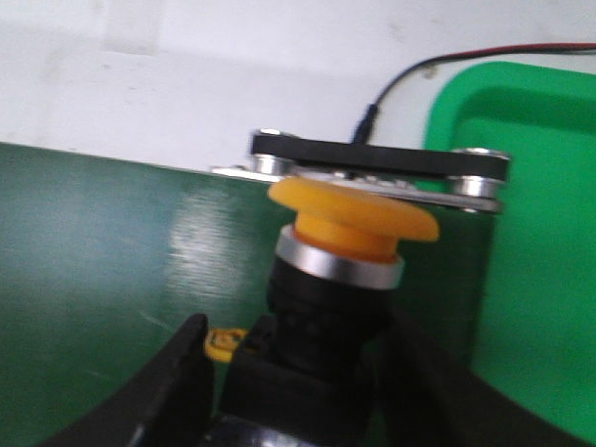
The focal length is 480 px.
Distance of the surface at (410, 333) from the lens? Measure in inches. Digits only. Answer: 4.3
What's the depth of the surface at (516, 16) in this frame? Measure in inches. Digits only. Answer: 11.3
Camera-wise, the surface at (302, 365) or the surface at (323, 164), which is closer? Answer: surface at (302, 365)
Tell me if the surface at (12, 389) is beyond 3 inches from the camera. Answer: Yes.
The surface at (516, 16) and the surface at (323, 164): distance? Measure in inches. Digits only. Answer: 6.7
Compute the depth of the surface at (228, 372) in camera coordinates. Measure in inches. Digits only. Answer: 3.4
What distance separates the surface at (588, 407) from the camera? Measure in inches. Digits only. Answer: 11.1
